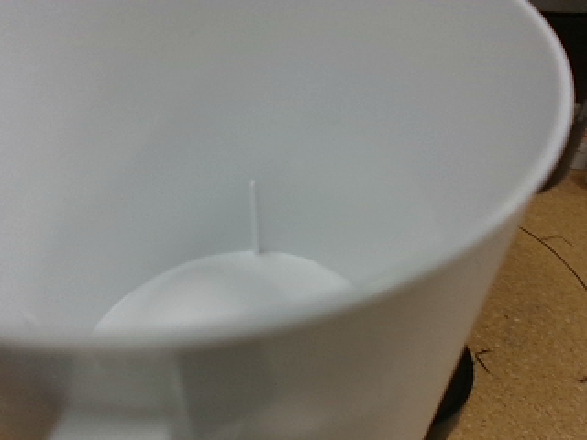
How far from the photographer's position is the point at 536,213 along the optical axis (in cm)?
57.1

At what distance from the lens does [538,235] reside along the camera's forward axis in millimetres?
542

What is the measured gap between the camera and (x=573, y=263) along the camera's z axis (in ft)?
1.681

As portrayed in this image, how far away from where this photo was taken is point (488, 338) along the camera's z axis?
1.416 ft

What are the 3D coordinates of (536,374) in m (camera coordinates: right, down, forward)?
(0.168, 0.112, 0.407)

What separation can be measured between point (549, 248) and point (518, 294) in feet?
0.271

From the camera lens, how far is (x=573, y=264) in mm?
510

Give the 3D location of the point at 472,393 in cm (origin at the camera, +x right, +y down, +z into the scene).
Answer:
(11.7, 12.0, 39.0)

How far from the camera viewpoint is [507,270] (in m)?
0.497

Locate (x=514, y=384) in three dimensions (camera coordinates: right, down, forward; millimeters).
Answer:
(149, 116, 400)

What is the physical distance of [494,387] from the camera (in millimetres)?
395

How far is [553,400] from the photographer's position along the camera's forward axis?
39.0 cm

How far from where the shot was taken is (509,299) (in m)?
0.467
